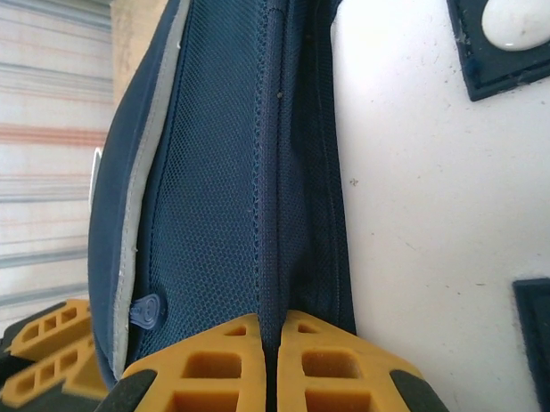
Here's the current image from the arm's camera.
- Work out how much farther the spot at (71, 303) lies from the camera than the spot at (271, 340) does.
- 155 mm
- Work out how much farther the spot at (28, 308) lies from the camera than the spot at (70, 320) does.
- 407 mm
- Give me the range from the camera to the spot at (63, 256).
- 652 mm
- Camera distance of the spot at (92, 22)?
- 637 mm
